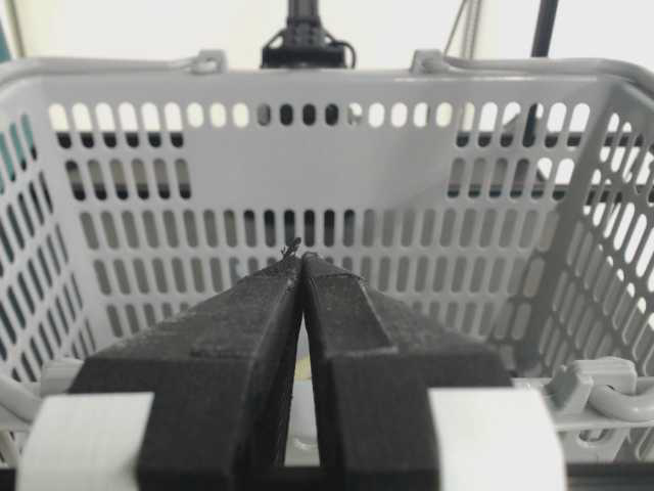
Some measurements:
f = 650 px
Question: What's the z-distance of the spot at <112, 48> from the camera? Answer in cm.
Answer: 114.4 cm

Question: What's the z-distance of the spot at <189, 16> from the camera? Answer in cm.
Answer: 111.3 cm

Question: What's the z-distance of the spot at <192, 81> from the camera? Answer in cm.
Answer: 39.9 cm

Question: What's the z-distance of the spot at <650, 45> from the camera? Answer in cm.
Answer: 127.2 cm

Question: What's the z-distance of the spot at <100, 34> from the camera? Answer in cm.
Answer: 113.1 cm

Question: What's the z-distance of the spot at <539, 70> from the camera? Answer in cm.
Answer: 41.0 cm

